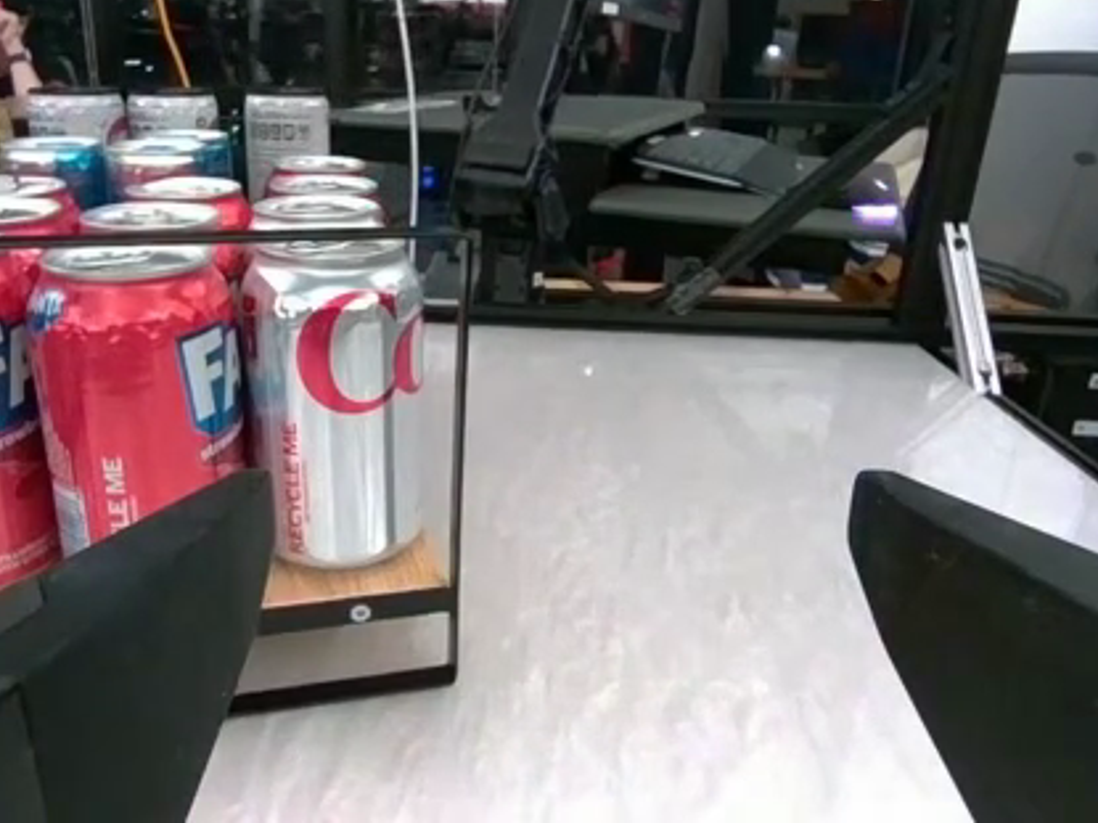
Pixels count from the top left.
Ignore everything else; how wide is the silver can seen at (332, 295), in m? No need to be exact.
0.06 m
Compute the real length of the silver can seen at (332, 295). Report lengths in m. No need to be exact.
0.12 m
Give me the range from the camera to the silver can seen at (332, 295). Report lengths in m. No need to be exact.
0.28 m
